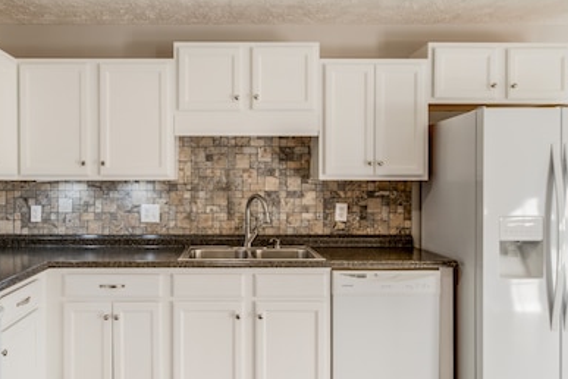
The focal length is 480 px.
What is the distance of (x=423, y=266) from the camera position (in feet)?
9.07

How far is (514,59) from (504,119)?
2.58ft

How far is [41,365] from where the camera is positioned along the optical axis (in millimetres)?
2474

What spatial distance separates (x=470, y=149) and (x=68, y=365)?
2486 millimetres

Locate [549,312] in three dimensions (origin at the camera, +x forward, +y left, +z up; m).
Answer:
(2.61, -1.33, -0.62)

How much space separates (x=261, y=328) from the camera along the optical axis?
8.74 ft

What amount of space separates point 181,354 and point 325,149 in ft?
4.89

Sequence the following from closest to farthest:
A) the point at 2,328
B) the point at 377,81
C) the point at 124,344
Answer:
1. the point at 2,328
2. the point at 124,344
3. the point at 377,81

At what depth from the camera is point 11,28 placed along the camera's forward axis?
3118mm

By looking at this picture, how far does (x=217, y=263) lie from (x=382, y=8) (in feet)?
6.11

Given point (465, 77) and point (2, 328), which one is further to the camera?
point (465, 77)

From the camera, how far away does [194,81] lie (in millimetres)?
2931

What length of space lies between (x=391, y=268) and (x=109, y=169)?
1761mm

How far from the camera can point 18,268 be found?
224cm

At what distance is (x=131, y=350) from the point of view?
258 cm

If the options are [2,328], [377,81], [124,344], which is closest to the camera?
[2,328]

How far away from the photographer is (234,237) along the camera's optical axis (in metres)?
3.24

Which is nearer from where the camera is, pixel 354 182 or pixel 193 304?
pixel 193 304

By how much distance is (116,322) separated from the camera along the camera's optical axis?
8.41ft

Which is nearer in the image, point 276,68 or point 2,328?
point 2,328

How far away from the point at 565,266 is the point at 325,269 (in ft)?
3.88

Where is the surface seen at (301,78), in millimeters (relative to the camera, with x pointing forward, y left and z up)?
(2996, -97, 677)

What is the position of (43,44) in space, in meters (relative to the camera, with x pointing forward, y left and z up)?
(3.14, 1.65, 0.99)
